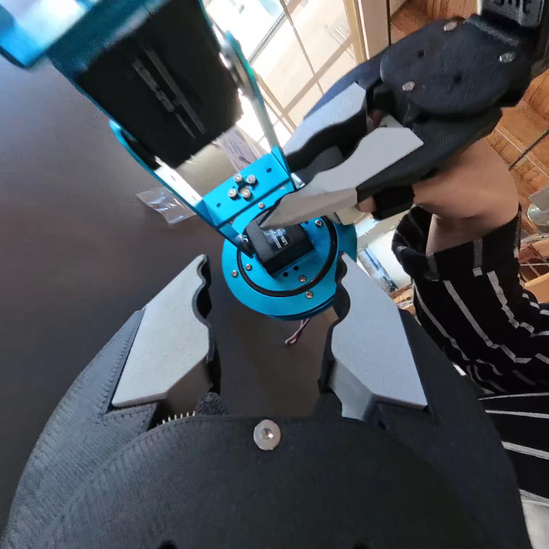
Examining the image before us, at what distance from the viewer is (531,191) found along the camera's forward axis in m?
3.69

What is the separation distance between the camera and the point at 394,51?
14.0cm

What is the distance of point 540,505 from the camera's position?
190 mm

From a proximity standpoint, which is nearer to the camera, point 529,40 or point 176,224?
point 529,40

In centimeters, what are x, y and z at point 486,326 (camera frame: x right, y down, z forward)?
(23.4, 5.8, 25.4)

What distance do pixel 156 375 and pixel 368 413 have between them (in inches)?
2.39

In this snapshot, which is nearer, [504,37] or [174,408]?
[174,408]

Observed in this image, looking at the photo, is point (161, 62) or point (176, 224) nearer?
point (161, 62)

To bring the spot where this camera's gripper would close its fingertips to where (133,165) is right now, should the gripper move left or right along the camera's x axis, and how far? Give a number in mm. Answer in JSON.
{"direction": "left", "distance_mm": 136}

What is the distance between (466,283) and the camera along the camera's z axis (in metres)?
0.22

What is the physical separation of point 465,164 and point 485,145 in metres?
0.02

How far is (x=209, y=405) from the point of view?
58 millimetres

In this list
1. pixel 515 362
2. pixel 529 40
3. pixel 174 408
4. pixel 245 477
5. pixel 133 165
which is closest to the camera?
pixel 245 477

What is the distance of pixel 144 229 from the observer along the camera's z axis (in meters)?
0.19

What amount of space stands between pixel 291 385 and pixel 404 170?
0.635 ft

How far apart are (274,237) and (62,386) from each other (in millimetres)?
141

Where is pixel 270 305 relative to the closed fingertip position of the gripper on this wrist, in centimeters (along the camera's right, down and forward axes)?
(-0.3, 3.9, 3.2)

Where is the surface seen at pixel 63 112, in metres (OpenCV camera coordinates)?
(-0.176, -0.135, 0.192)

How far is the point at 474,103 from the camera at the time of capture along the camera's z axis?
0.377 feet

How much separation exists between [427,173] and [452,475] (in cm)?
13.5

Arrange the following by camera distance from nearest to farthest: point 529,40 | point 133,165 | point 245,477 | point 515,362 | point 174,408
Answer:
1. point 245,477
2. point 174,408
3. point 529,40
4. point 133,165
5. point 515,362

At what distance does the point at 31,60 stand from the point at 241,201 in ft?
0.30

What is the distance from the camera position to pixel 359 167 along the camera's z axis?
13.2 cm

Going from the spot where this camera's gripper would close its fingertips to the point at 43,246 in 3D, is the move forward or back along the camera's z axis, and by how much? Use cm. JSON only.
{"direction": "back", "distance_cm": 2.8}

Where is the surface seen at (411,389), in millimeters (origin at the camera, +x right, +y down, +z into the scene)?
(37, 31, 62)

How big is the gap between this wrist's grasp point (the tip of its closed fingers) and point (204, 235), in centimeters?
12.4

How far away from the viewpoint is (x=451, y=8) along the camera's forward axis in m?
2.90
